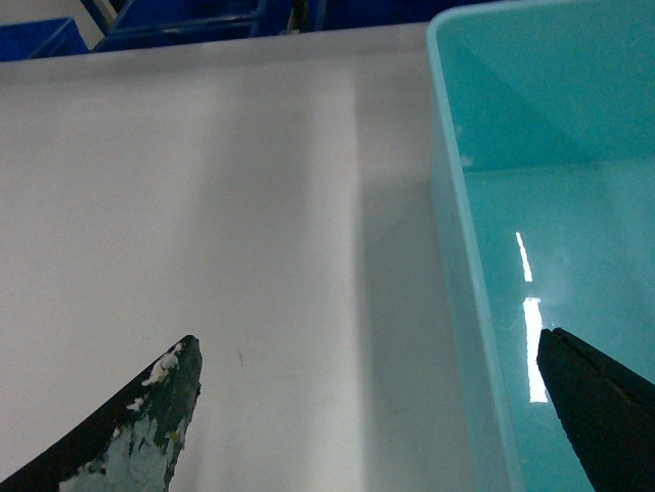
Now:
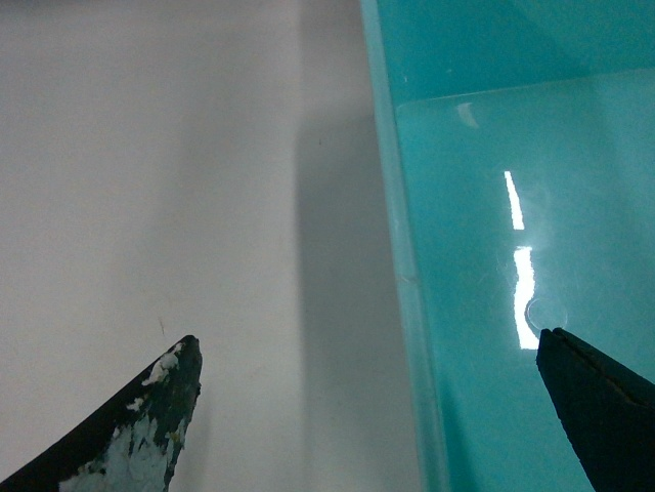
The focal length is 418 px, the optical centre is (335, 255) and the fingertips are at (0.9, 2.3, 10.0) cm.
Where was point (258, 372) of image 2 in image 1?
[325, 400]
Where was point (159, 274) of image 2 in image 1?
[237, 312]
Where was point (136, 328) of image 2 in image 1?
[218, 358]
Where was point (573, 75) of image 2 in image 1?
[582, 161]
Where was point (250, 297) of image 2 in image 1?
[317, 335]
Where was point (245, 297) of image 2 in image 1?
[312, 335]
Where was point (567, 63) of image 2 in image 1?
[576, 150]
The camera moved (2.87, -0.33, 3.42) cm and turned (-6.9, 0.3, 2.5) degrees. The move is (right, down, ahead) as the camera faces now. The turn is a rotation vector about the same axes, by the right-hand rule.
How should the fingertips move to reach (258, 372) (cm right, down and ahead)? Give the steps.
Same point in image 1: (325, 400)
Lens distortion: small
With the camera's turn undone = (325, 400) rotated by (6.9, -0.3, -2.5) degrees = (328, 346)
Parallax in x = 328 − 258 = 70 px
Pixels from centre = 328 − 335 = -7 px
Depth = (focal length × move right − pixels from centre × move ahead) / parallax = (418 × 2.87 − (-7) × 3.42) / 70 = (1199.66 − (-23.94)) / 70 = 1223.6 / 70 = 17.5 cm
Right of the camera = (x − centre x) × depth / focal length = (258 − 335) × 17.5 / 418 = -3.2 cm
Down from the camera = (y − centre y) × depth / focal length = (372 − 255) × 17.5 / 418 = 4.9 cm
Offset = (right, down, depth) − fingertips = (-3.2, 4.9, 17.5) − (0.9, 2.3, 10.0) = (-4.1, 2.6, 7.5) cm
Would the fingertips close on that exact spot? no
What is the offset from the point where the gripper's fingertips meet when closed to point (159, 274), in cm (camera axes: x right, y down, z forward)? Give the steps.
Same point in image 1: (237, 312)
Lens distortion: small
With the camera's turn undone = (237, 312) rotated by (6.9, -0.3, -2.5) degrees = (237, 266)
Parallax in x = 237 − 159 = 78 px
Pixels from centre = 237 − 335 = -98 px
Depth = (focal length × move right − pixels from centre × move ahead) / parallax = (418 × 2.87 − (-98) × 3.42) / 78 = (1199.66 − (-335.16)) / 78 = 1534.82 / 78 = 19.7 cm
Right of the camera = (x − centre x) × depth / focal length = (159 − 335) × 19.7 / 418 = -8.3 cm
Down from the camera = (y − centre y) × depth / focal length = (274 − 255) × 19.7 / 418 = 0.9 cm
Offset = (right, down, depth) − fingertips = (-8.3, 0.9, 19.7) − (0.9, 2.3, 10.0) = (-9.2, -1.4, 9.7) cm
Would the fingertips close on that exact spot? no
